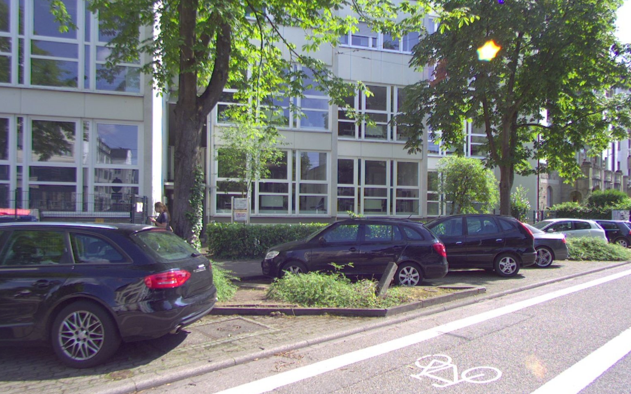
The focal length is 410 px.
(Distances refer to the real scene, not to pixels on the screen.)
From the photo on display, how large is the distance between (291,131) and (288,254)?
397 inches

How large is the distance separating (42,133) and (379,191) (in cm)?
1746

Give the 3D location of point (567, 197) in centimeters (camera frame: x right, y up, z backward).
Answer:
(2084, -2, -3426)

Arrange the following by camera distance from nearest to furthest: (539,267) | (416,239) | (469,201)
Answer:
1. (416,239)
2. (539,267)
3. (469,201)

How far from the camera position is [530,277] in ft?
32.2

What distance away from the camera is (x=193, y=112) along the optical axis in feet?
24.0

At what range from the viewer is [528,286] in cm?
896

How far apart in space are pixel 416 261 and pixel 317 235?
7.07 ft

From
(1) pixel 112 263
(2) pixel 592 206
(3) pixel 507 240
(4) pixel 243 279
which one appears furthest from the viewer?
(2) pixel 592 206

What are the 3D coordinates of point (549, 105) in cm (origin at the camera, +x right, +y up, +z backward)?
(836, 314, -1488)

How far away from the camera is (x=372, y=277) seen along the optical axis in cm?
864

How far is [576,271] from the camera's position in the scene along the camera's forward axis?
11.3m

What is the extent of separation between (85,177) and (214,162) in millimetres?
5597

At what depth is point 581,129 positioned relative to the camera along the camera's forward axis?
17112mm

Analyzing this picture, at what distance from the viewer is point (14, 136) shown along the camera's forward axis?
39.6ft

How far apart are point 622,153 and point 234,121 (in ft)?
159

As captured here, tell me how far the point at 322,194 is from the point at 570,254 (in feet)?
31.7

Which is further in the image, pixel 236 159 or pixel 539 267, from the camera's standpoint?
pixel 236 159

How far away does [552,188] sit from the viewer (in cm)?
3317

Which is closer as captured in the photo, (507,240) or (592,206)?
(507,240)

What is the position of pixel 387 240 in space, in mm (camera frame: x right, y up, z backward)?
(1519, -908, -8715)

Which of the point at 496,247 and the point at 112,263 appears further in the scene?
the point at 496,247

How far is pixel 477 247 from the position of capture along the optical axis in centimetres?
1050
